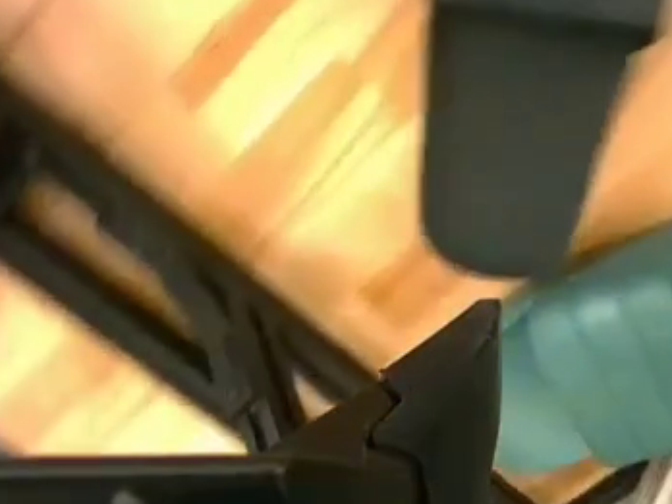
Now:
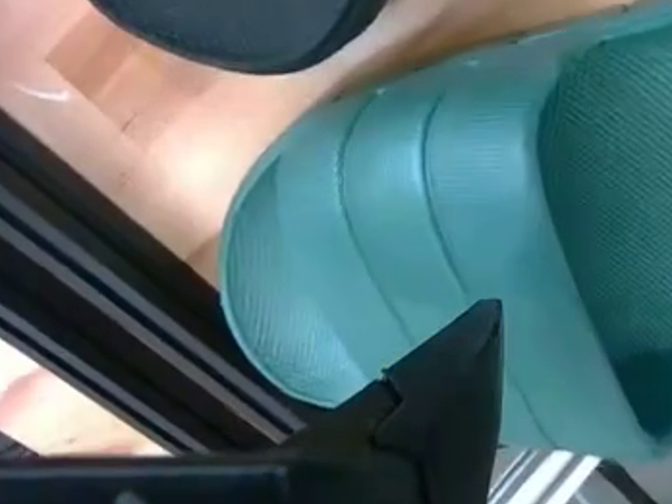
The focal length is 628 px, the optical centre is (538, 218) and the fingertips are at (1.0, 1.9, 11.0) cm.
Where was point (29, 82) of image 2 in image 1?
[344, 305]
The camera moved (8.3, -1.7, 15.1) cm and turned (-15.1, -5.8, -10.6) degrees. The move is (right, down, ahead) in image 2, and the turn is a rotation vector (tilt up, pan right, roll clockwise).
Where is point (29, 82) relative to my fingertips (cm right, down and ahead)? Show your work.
Match in image 1: (344, 305)
Lens distortion: small
Without the rotation = (344, 305) rotated by (15.1, 5.8, 10.6) degrees = (414, 108)
Disparity in x = 414 - 29 = 385 px
Pixels from centre = 414 - 538 = -124 px
Depth = (focal length × move right - pixels from centre × move ahead) / disparity = (628 × 8.3 - (-124) × 15.1) / 385 = (5212.4 - (-1872.4)) / 385 = 7084.8 / 385 = 18.4 cm
Right of the camera ≈ -15.1 cm
Down from the camera ≈ -4.1 cm
From the fingertips = (right, down, depth) - fingertips = (-15.1, -4.1, 18.4) - (1.0, 1.9, 11.0) = (-16.1, -6.0, 7.4) cm
Between the fingers? no
